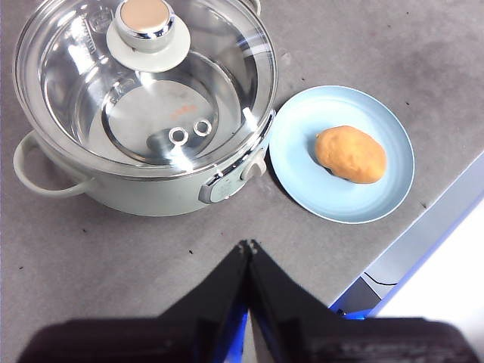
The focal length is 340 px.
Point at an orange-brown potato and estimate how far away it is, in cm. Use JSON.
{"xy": [349, 154], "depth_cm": 42.5}
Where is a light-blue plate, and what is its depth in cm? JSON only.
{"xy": [298, 143], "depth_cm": 47.0}
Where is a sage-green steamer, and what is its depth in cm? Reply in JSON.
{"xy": [143, 193], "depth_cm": 31.8}
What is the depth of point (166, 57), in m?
0.30
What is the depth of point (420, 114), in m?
0.52
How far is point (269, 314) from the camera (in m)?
0.08
